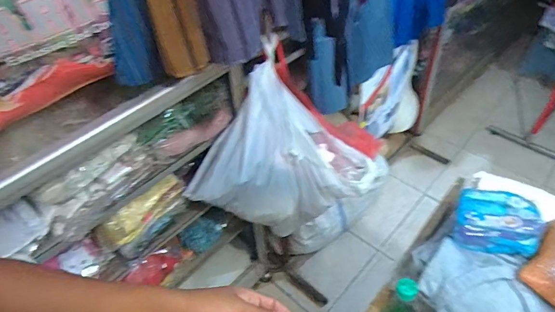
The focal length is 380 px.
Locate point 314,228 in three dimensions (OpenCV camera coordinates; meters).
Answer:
(0.134, 0.260, 1.376)

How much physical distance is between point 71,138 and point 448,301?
68.0 centimetres

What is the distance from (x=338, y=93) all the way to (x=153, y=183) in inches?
21.94

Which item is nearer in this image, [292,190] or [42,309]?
[42,309]

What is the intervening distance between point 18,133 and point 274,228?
67.1cm

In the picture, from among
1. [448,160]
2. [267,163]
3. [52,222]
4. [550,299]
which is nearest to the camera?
[550,299]

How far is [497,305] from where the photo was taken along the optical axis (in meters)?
0.582

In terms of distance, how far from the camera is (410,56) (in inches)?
57.11

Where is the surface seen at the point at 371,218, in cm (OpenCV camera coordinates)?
(43.5, 28.8, 177.1)

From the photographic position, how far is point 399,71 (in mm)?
1421

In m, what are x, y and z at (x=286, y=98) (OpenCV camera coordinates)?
(0.022, -0.141, 0.947)

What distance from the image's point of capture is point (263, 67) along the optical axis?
2.887 feet

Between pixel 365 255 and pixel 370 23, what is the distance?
98.5cm

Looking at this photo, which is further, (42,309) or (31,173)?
(31,173)

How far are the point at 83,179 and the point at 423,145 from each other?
1775mm

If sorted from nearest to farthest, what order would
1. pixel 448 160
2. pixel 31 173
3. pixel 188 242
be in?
1. pixel 31 173
2. pixel 188 242
3. pixel 448 160

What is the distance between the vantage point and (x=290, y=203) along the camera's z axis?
1.010 m

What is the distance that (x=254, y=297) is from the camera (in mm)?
498

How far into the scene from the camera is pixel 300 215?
3.472 feet

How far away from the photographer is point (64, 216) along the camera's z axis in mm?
789

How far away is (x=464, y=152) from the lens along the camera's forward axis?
2.084m

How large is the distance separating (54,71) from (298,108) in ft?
1.794

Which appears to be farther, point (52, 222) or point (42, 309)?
point (52, 222)
